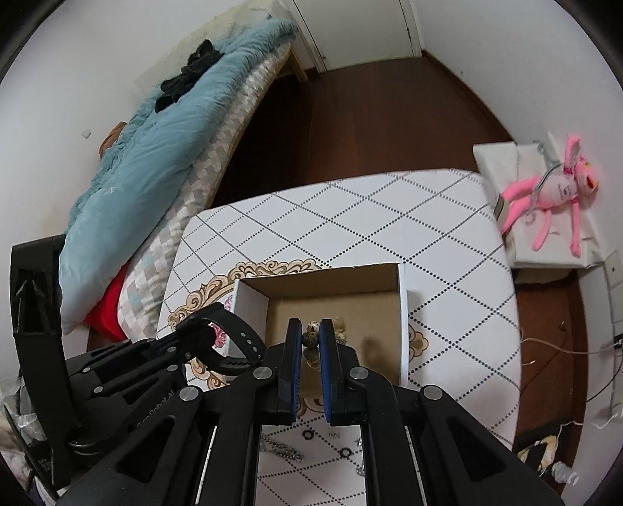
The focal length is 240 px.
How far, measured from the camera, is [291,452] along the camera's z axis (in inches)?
8.70

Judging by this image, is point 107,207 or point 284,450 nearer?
point 284,450

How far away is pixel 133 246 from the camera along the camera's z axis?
0.436m

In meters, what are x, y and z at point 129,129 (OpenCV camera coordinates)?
(-1.300, -0.974, 1.158)

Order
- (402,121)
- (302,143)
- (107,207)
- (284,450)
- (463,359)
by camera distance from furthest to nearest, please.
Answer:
(302,143)
(402,121)
(107,207)
(284,450)
(463,359)

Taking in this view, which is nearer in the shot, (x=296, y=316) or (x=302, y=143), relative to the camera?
(x=296, y=316)

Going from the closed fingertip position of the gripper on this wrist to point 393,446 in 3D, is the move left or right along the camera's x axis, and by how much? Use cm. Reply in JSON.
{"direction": "right", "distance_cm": 2.0}

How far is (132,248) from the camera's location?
1.429 feet

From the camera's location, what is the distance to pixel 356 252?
0.994 feet

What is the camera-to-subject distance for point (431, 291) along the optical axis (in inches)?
9.73

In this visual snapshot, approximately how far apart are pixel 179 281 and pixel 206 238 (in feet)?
0.323

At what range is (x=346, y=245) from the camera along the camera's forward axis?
1.021ft

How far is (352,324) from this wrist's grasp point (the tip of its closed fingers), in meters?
0.146

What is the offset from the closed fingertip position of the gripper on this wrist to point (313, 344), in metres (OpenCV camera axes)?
(0.001, 0.007, -0.002)

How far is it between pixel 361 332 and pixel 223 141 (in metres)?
0.672

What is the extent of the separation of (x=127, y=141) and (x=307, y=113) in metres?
1.227

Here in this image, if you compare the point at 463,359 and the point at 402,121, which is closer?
the point at 463,359

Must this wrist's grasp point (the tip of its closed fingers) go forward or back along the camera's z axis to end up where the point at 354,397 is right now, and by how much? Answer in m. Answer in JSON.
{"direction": "back", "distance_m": 0.060}

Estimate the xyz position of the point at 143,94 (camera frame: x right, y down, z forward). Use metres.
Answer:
(-1.586, -1.629, 1.432)

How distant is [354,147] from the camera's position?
102.2 cm

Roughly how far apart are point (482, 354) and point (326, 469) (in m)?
0.216

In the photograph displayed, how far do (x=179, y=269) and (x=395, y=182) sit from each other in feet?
1.356

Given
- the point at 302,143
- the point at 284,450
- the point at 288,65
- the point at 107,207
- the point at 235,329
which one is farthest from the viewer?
the point at 288,65

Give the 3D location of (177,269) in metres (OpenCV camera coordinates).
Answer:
(-0.261, 0.010, 0.424)

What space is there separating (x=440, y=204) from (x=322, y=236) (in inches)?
6.74

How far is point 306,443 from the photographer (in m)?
0.221

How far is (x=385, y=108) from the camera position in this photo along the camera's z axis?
108.0 cm
